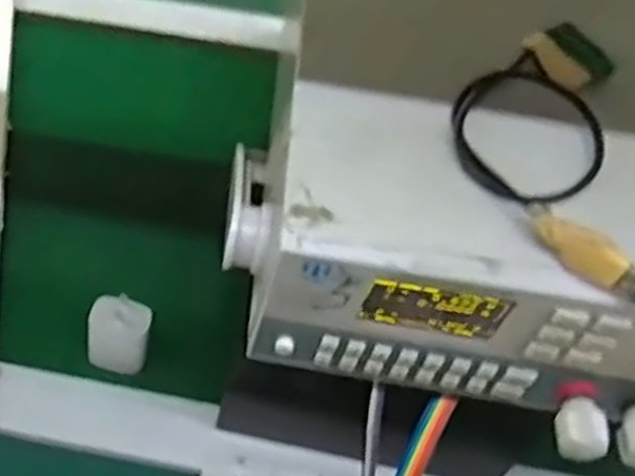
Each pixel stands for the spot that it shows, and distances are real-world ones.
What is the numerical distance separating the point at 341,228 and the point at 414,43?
7.22 inches

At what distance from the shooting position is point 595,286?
386 mm

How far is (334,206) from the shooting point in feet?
1.284

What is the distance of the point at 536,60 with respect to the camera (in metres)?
0.486

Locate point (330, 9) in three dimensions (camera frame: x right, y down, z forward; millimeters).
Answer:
(2, -129, 498)

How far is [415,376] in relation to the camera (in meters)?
0.432

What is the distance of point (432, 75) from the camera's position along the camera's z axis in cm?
52.8

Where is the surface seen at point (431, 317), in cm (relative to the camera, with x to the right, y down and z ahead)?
(5.1, 4.0, 40.6)

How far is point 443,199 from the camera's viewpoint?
40.9cm

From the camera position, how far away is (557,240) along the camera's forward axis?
392mm

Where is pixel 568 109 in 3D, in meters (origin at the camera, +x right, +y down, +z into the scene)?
(0.120, -0.062, 0.466)

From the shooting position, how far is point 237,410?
0.519 m

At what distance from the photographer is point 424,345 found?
1.371 ft
